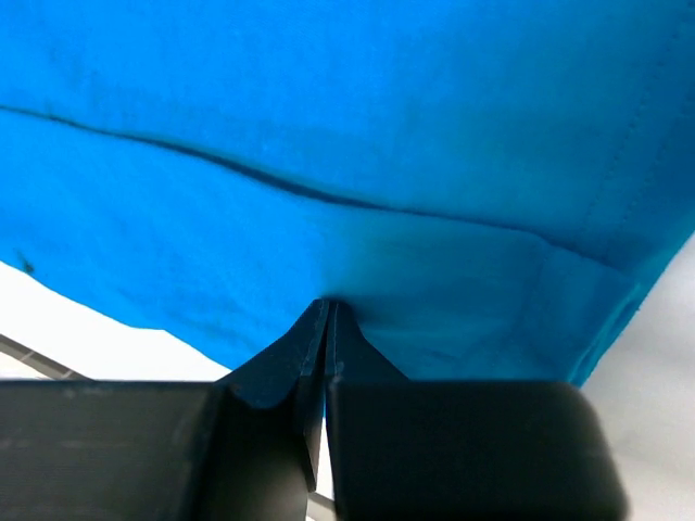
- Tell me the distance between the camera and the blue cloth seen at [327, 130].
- 0.110 metres
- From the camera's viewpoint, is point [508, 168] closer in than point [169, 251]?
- Yes
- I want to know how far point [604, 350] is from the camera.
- 0.108 metres
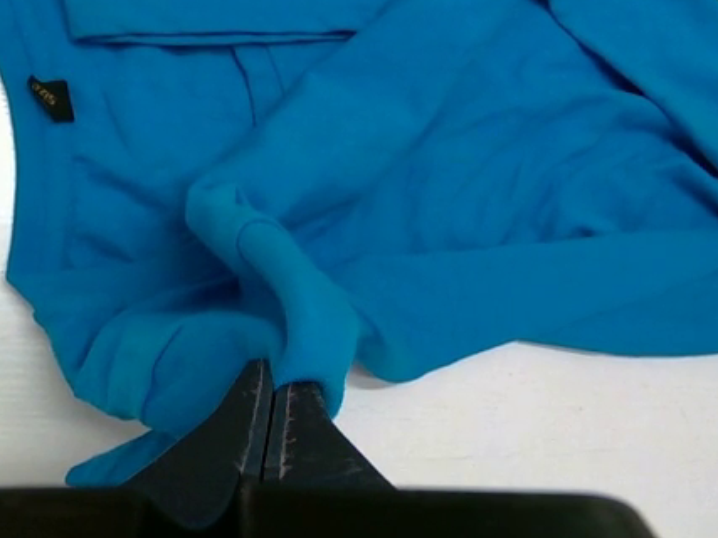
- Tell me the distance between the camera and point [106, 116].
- 0.266 metres
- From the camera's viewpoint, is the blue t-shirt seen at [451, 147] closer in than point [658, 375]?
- Yes
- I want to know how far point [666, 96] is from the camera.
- 0.386 metres
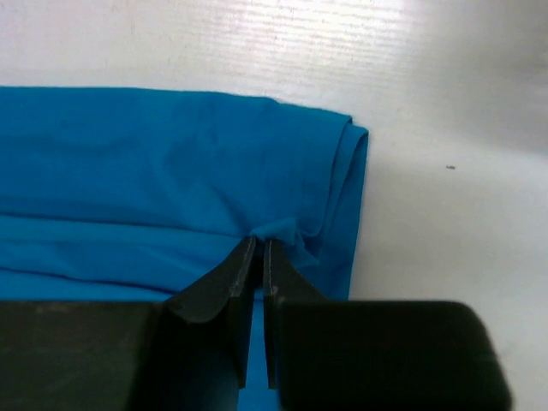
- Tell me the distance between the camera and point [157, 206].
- 0.183 metres
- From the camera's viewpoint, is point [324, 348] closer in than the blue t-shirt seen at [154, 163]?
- Yes
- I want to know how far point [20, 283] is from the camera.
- 0.207 metres
